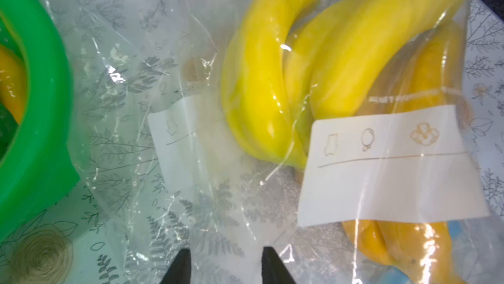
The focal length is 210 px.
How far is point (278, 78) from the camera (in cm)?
12.4
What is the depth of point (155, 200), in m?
0.161
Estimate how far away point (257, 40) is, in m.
0.128
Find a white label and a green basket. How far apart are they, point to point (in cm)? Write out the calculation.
White label: pixel (391, 166), depth ≈ 11.2 cm
Green basket: pixel (27, 175), depth ≈ 7.0 cm
Difference across the image ≈ 15.3 cm
Depth difference = 11.2 − 7.0 = 4.2 cm
Straight-line distance = √(difference across the image² + depth difference²) = √(15.3² + 4.2²) = 15.9 cm
